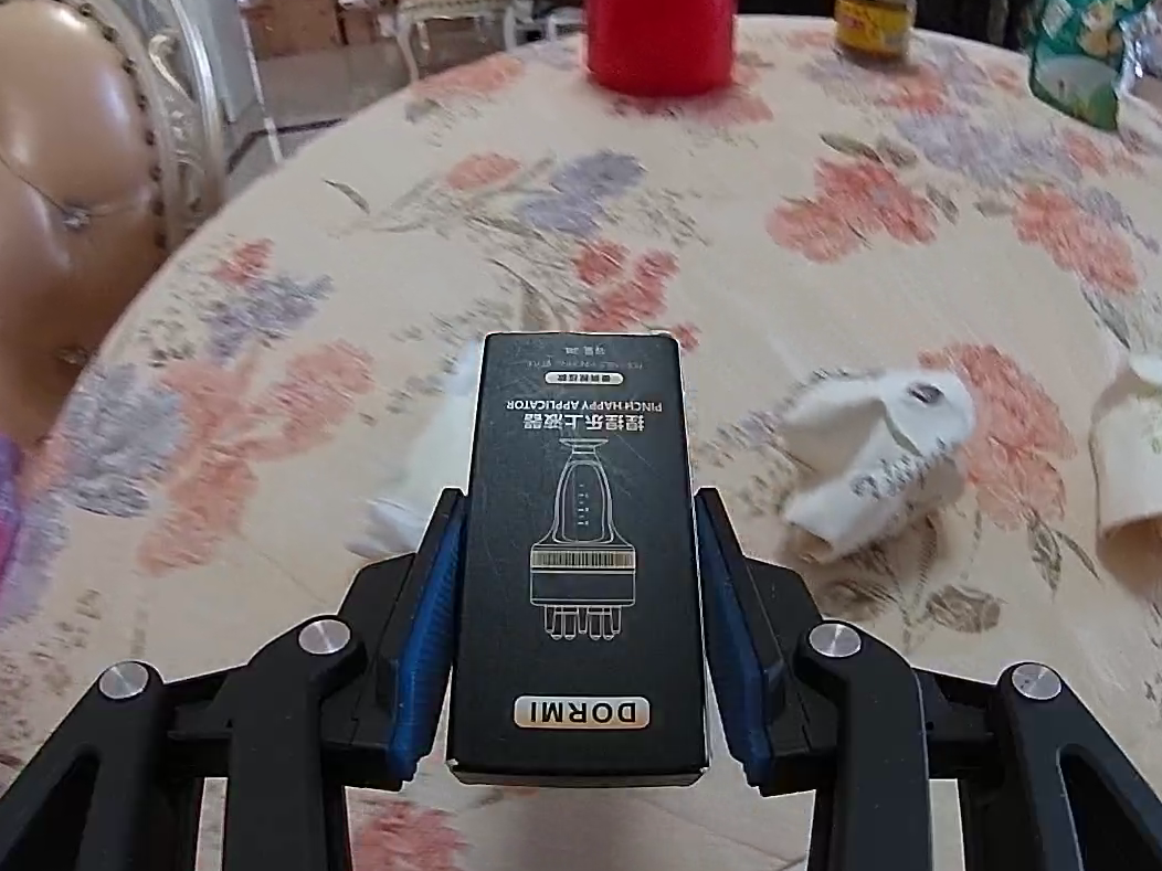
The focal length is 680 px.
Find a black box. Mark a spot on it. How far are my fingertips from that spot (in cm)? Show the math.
Where the fingertips would meet: pixel (584, 531), depth ≈ 12.9 cm
Black box: pixel (577, 683), depth ≈ 9.0 cm
Ahead = object depth − fingertip depth = 9.0 − 12.9 = -3.9 cm
Right of the fingertips ≈ -0.1 cm
Down from the fingertips ≈ 1.3 cm
Distance = √(ahead² + right² + down²) = √((-3.9)² + (-0.1)² + 1.3²) = 4.1 cm
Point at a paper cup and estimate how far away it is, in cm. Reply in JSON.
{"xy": [1141, 449], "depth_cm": 21.2}
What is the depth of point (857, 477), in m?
0.211
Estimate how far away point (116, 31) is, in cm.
41.4
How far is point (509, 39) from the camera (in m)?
2.367
